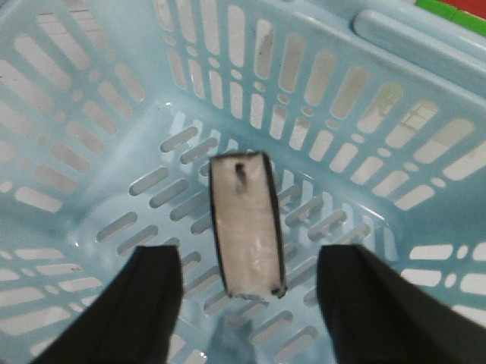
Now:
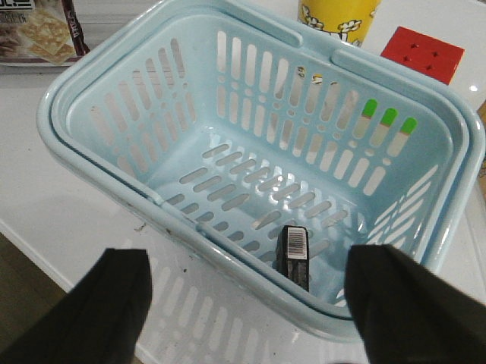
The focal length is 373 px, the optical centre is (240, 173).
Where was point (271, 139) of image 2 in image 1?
[257, 124]
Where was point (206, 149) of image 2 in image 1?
[166, 136]
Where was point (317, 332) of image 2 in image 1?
out of view
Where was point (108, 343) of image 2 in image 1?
on the gripper
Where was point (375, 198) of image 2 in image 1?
[413, 216]
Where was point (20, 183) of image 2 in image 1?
out of view
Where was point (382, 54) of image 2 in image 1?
out of view
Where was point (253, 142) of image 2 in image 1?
[232, 124]
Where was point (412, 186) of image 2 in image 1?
[485, 242]
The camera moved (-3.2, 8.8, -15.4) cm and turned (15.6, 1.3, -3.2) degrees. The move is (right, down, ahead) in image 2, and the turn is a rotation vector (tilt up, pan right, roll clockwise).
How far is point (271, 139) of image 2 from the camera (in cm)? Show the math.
Same point in image 1: (257, 124)
Lens distortion: small
Corrected for the turn = (257, 124) rotated by (-15.6, -1.3, 3.2) degrees = (248, 227)
Disparity in y = 227 - 139 = 88 px
Pixels from centre = 227 - 173 = 54 px
Depth = (focal length * move down - pixels from centre * move ahead) / disparity = (373 * 8.8 - 54 * (-15.4)) / 88 = (3282.4 - (-831.6)) / 88 = 4114 / 88 = 46.8 cm
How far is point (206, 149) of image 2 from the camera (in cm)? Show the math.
Same point in image 1: (166, 136)
Lens distortion: small
Corrected for the turn = (166, 136) rotated by (-15.6, -1.3, 3.2) degrees = (156, 234)
Disparity in y = 234 - 149 = 85 px
Pixels from centre = 234 - 173 = 61 px
Depth = (focal length * move down - pixels from centre * move ahead) / disparity = (373 * 8.8 - 61 * (-15.4)) / 85 = (3282.4 - (-939.4)) / 85 = 4221.8 / 85 = 49.7 cm
